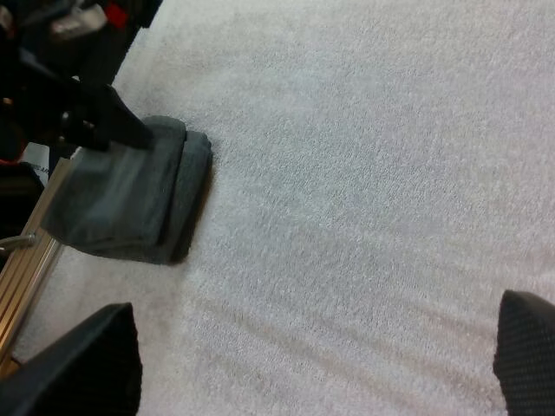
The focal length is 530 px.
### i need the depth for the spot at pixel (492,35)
Measured from the camera, the spot at pixel (492,35) is 51.0 cm away.

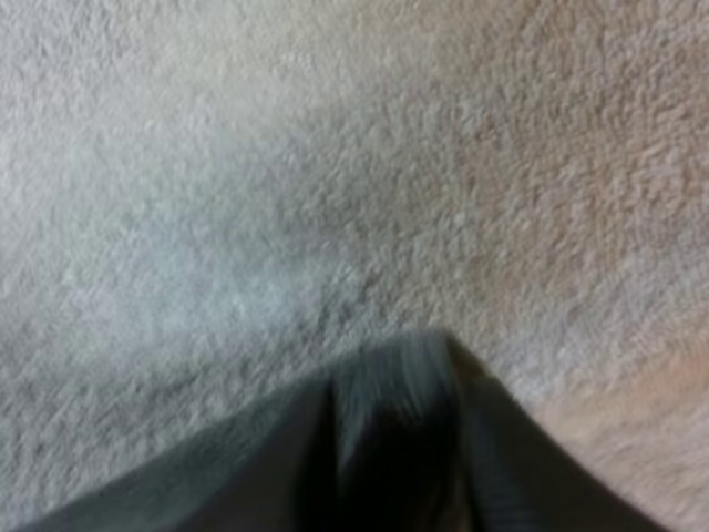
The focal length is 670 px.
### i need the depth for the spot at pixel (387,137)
Measured from the camera, the spot at pixel (387,137) is 21.0 cm away.

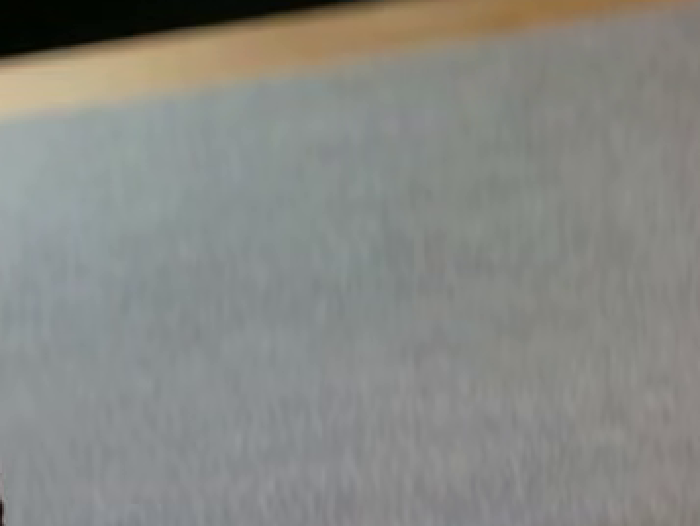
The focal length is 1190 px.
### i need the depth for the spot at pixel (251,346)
Measured from the camera, the spot at pixel (251,346) is 63.9 cm away.

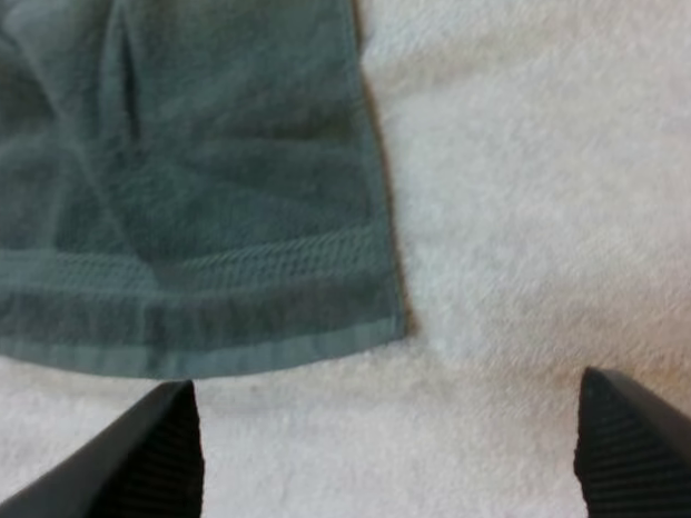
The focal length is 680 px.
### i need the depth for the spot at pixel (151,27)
Measured from the camera, the spot at pixel (151,27) is 42.6 cm away.

